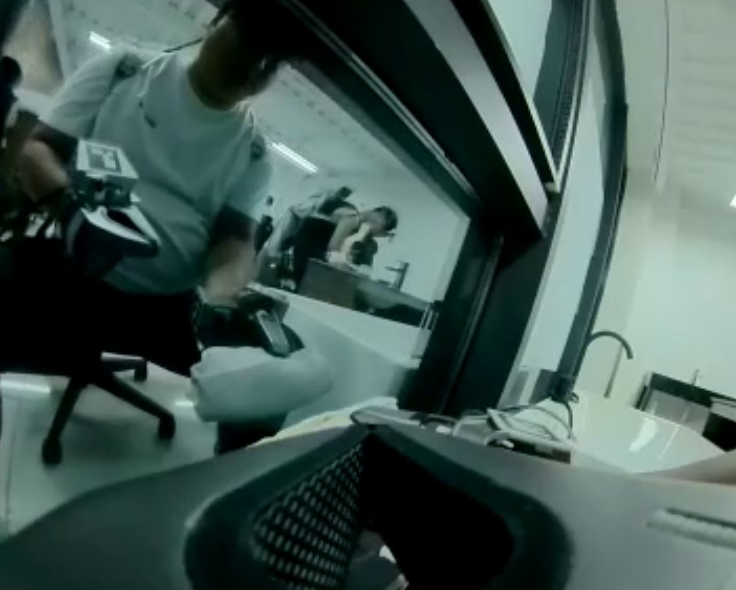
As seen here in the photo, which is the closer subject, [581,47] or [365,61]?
[365,61]

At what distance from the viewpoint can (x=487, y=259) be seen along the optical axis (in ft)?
2.079

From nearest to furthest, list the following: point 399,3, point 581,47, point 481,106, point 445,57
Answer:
point 399,3
point 445,57
point 481,106
point 581,47

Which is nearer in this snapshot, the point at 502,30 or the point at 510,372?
the point at 502,30

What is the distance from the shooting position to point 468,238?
670 mm

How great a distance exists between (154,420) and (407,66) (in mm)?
1222

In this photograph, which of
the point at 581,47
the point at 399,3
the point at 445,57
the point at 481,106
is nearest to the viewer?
the point at 399,3

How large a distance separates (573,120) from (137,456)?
1.417 metres

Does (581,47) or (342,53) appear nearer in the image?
(342,53)

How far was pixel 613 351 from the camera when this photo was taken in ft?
7.403

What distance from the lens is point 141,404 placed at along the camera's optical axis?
87.6cm

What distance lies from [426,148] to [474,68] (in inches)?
5.41

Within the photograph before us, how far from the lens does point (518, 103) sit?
14.42 inches

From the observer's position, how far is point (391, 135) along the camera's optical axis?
1.335 feet

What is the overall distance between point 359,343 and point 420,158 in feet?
1.673

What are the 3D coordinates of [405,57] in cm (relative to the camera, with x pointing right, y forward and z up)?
(3.5, 25.2, 22.3)

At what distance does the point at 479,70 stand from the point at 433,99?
2.35 inches

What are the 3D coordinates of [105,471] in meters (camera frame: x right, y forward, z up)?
(-0.695, 0.651, -0.481)

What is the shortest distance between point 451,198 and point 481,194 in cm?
7.7

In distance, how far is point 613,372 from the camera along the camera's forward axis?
221.7 cm

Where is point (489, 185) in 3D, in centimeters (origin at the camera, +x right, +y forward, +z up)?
(18.9, 45.5, 16.8)

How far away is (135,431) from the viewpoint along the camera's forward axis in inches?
33.74

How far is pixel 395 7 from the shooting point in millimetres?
196
